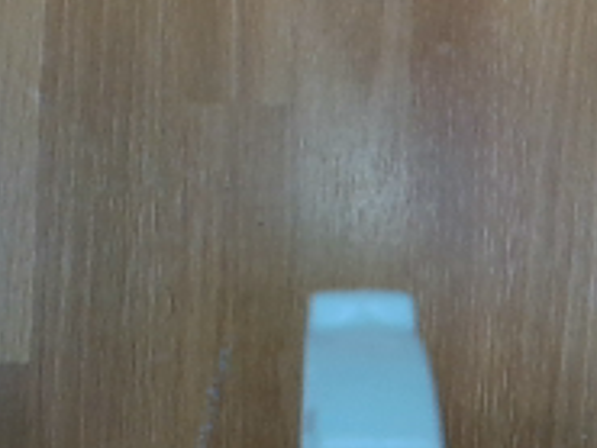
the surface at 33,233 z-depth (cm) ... 21.5
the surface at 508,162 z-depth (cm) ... 22.1
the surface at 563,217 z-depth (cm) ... 22.1
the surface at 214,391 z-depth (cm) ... 21.6
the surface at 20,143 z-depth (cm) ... 21.6
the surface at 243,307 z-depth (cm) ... 21.7
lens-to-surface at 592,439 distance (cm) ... 21.9
